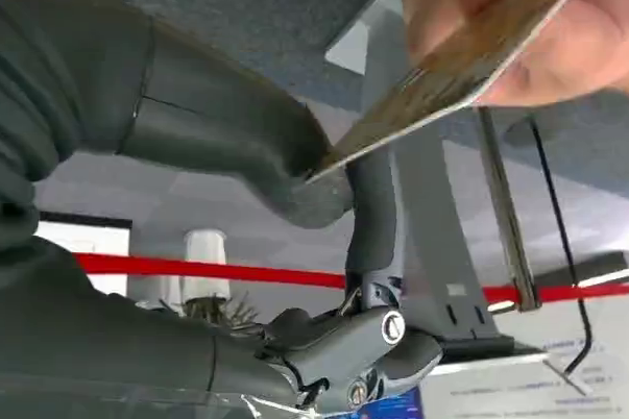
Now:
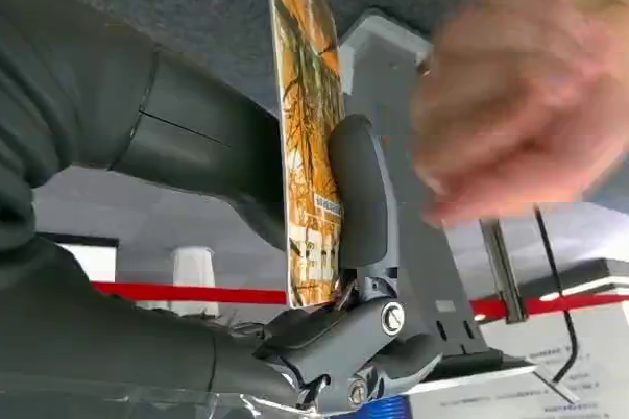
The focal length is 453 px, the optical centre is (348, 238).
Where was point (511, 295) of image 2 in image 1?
[525, 282]
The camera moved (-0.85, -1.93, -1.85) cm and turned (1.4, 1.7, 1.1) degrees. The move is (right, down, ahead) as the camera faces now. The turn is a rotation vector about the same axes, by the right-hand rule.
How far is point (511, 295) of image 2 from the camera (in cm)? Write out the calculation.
Match in image 1: (525, 282)
Lens distortion: small
Corrected for the turn = (525, 282) rotated by (-1.4, -1.7, -1.1) degrees = (511, 289)
Disparity in y = 289 − 295 = -6 px, too small to triangulate
Depth by eye ≈ 141.1 cm
